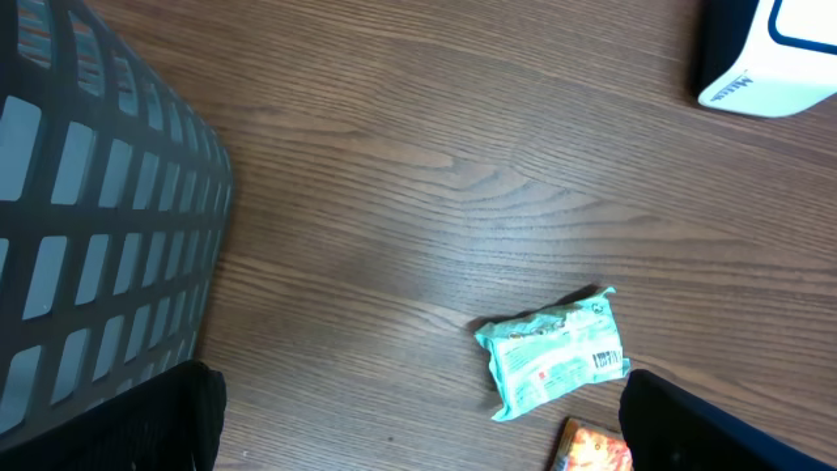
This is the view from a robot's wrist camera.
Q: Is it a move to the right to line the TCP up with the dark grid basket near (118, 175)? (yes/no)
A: No
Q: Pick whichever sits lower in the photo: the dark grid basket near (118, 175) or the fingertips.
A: The fingertips
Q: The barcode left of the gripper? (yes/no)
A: No
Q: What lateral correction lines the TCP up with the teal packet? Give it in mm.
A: 107 millimeters right
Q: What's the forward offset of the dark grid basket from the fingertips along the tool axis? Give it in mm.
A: 80 millimeters
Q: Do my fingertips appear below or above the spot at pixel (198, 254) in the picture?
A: Below
